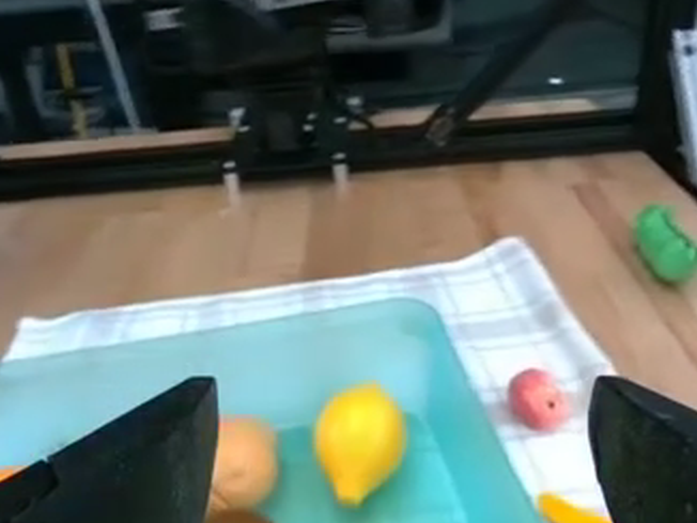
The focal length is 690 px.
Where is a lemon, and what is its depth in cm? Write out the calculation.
Pixel: (360, 432)
Endpoints: (340, 393), (382, 482)
Size in pixels = sqrt((382 - 340)^2 + (482 - 393)^2) = 98 px
Actual size: about 4.6 cm
Depth = focal length * actual size / size in pixels = 690 * 4.6 / 98 = 32.4 cm
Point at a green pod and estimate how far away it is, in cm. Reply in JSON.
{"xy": [668, 250], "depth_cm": 46.8}
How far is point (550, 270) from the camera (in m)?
0.51
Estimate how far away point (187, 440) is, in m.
0.09
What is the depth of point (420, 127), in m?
0.71
